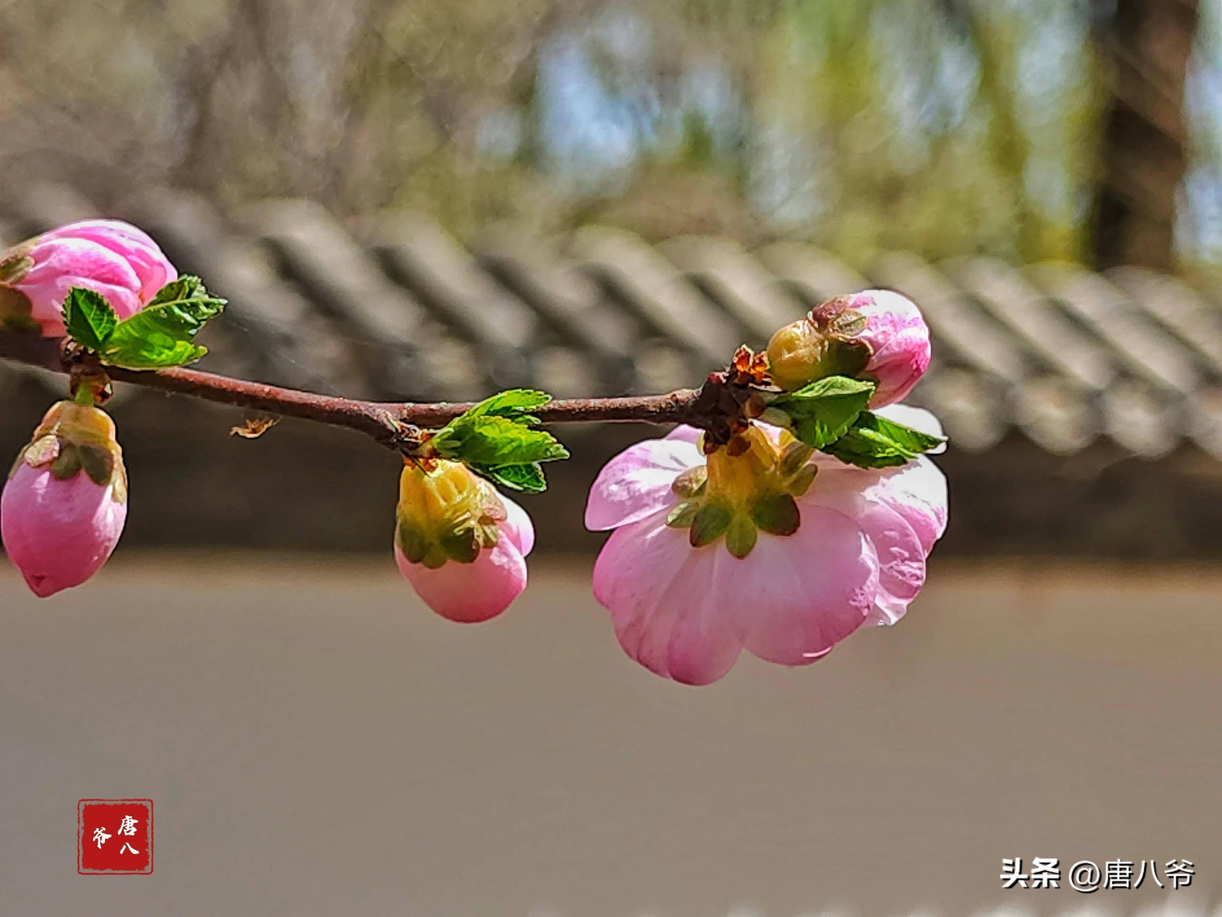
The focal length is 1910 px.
length the open pink flower at <764, 552> please
Report lengths in mm. No need to be exact. Leave out the unit. -> 29
Find the true width of the pink petal at <666, 602>. Report lengths in mm. No need to be exact. Leave out the unit. -> 11
Report the point-to-point distance between the pink flower bud at <460, 542> and the pink petal at <666, 602>. Report lengths in mm. No need to be exact. Leave out the unit. -> 19
Edge to edge, how wide is the pink flower bud at <460, 542>? Report lengths in mm. No need to be exact. Leave out the unit. -> 12
From this vantage point, how far off is the pink flower bud at <460, 542>? Report lengths in mm. No need to be exact. Leave out the unit. -> 163
Along the viewing direction, how far away is the serrated green leaf at <496, 443>? Report lengths in mm. No need to be exact. Leave out the unit. -> 155
